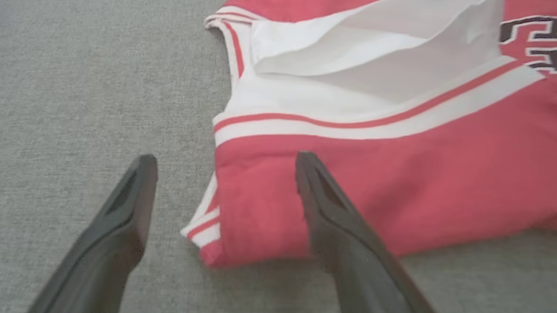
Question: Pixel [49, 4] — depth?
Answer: It's about 24.0 centimeters away.

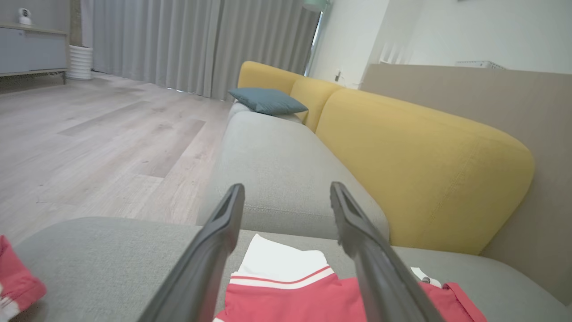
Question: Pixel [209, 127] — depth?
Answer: It's about 209.5 centimeters away.

